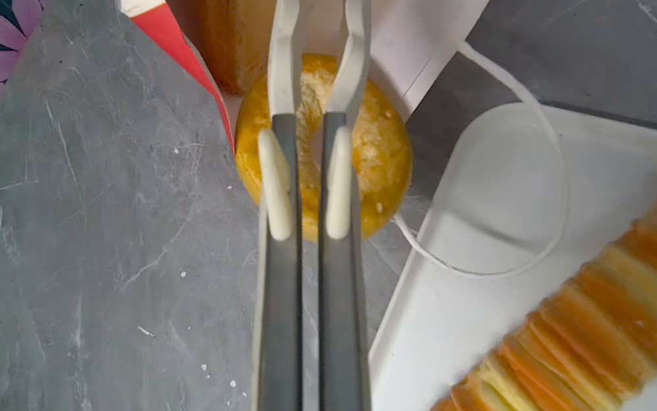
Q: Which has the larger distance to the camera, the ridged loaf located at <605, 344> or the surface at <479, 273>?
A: the surface at <479, 273>
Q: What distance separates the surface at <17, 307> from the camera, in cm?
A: 40.3 cm
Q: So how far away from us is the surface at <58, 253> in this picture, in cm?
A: 40.2 cm
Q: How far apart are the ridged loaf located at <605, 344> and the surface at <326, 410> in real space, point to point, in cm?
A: 18.2 cm
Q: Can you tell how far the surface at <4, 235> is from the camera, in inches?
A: 17.3 in
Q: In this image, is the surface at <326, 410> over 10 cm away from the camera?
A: no
